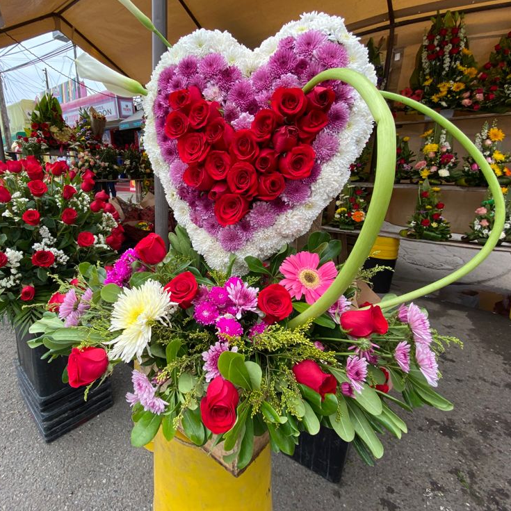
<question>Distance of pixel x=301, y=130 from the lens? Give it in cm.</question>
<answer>Looks like 73.8 cm.</answer>
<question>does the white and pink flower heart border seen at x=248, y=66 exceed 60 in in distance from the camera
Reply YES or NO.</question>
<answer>NO</answer>
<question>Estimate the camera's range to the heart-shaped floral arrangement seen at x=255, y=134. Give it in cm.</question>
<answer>About 74.5 cm from the camera.</answer>
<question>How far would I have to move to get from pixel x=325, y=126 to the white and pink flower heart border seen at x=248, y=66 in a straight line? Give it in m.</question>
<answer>Best guess: 0.235 m.</answer>
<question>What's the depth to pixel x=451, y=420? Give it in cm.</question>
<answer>170.7 cm, roughly.</answer>
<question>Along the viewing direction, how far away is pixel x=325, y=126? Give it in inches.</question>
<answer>Close to 29.3 in.</answer>
